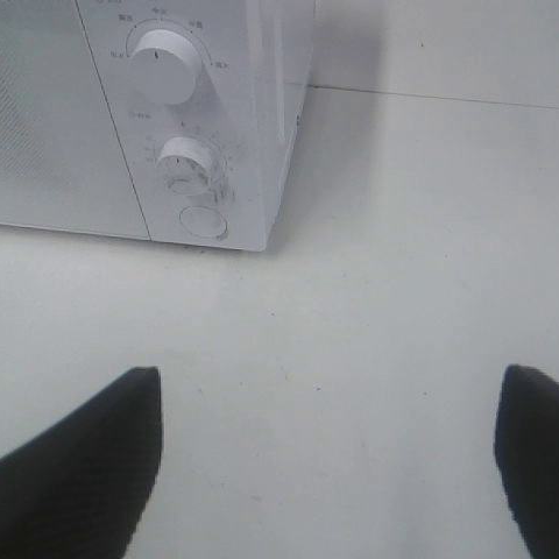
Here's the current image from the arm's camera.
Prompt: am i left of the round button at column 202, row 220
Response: nope

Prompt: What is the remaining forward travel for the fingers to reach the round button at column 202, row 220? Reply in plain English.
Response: Along where the gripper points, the separation between its tips and the round button at column 202, row 220 is 318 millimetres.

